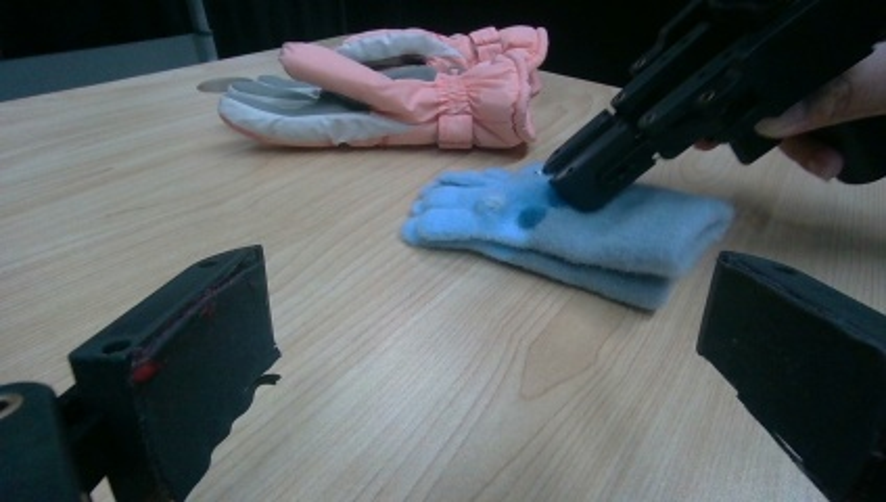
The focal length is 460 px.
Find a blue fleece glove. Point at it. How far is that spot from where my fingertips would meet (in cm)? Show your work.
Where the fingertips would meet: pixel (481, 281), depth ≈ 11.4 cm
Blue fleece glove: pixel (619, 249), depth ≈ 18.1 cm
Ahead = object depth − fingertip depth = 18.1 − 11.4 = 6.7 cm
Right of the fingertips ≈ 6.1 cm
Down from the fingertips ≈ -0.8 cm
Total distance = √(ahead² + right² + down²) = √(6.7² + 6.1² + (-0.8)²) = 9.1 cm
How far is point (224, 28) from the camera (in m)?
0.959
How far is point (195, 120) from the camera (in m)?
0.348
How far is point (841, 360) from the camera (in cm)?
6.3
